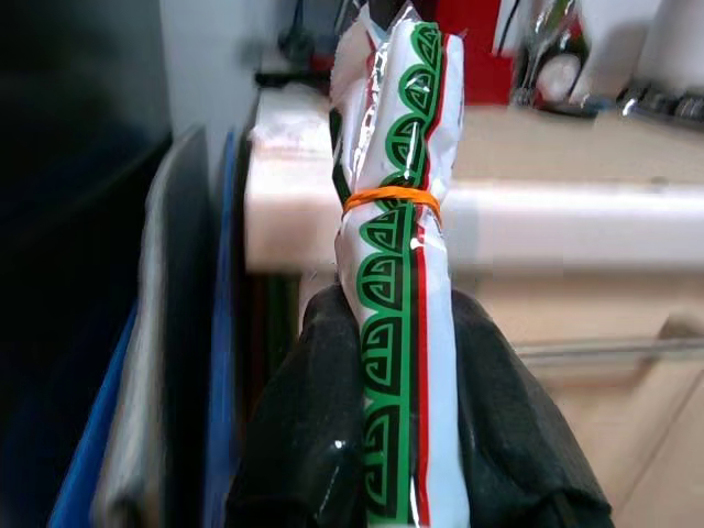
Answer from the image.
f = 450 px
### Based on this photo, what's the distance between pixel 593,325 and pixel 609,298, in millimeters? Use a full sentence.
The 3D distance between pixel 593,325 and pixel 609,298 comes to 20 millimeters.

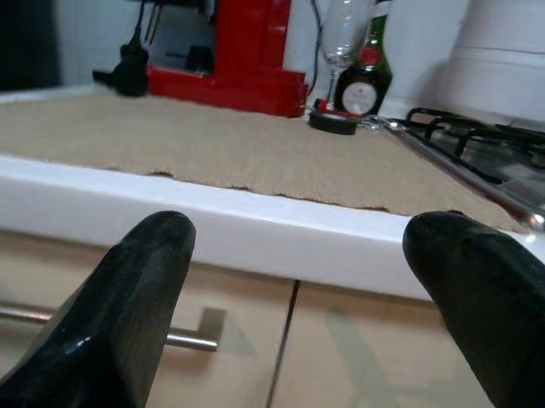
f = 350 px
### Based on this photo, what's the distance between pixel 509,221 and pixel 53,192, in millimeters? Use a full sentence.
The 3D distance between pixel 509,221 and pixel 53,192 comes to 282 millimeters.

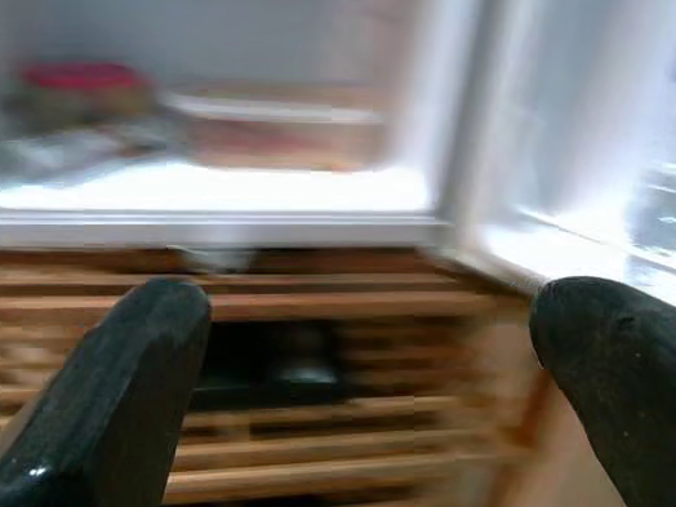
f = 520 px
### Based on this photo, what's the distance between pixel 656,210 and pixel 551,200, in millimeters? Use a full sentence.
The 3D distance between pixel 656,210 and pixel 551,200 comes to 71 millimeters.

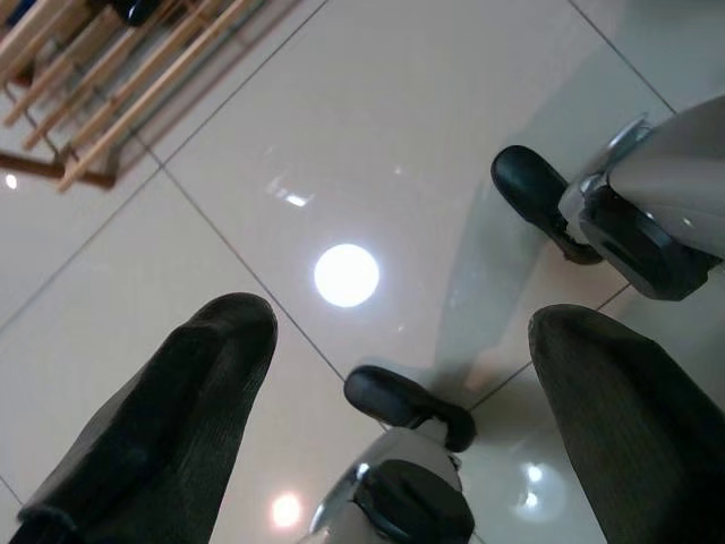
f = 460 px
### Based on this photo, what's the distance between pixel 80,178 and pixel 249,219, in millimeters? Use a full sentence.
The 3D distance between pixel 80,178 and pixel 249,219 comes to 252 millimeters.

